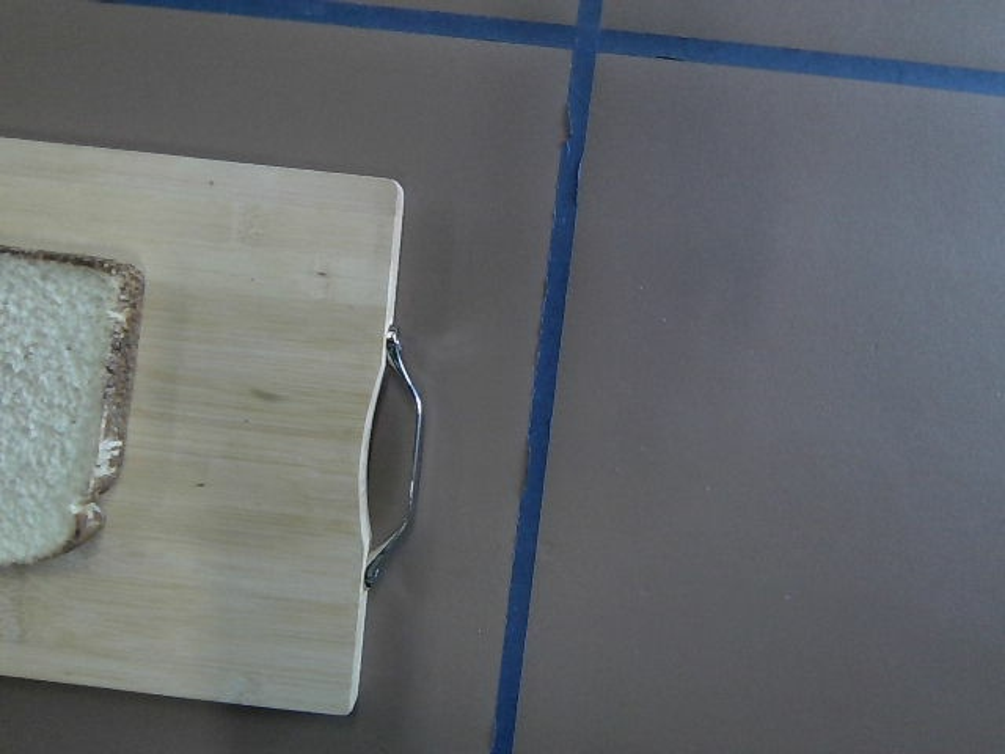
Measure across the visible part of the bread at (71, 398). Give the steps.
True size ≈ 12.9 cm
Opposite edges: (71, 255), (71, 547)
Size in pixels = 547 − 255 = 292 px
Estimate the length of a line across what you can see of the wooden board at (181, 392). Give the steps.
True size ≈ 24.4 cm
Opposite edges: (153, 694), (203, 160)
Size in pixels = √((203 − 153)² + (694 − 160)²) = 536 px
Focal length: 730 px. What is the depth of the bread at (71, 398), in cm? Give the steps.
Distance = focal length × true size ÷ size in pixels = 730 × 12.9 ÷ 292 = 32.2 cm
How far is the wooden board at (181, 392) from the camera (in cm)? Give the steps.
Distance = focal length × true size ÷ size in pixels = 730 × 24.4 ÷ 536 = 33.2 cm
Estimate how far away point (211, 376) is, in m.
0.322
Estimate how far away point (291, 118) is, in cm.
32.6
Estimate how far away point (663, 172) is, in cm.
32.5
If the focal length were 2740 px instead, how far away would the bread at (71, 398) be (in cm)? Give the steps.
Distance = focal length × true size ÷ size in pixels = 2740 × 12.9 ÷ 292 = 121.0 cm
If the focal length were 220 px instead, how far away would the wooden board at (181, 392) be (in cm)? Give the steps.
Distance = focal length × true size ÷ size in pixels = 220 × 24.4 ÷ 536 = 10.0 cm
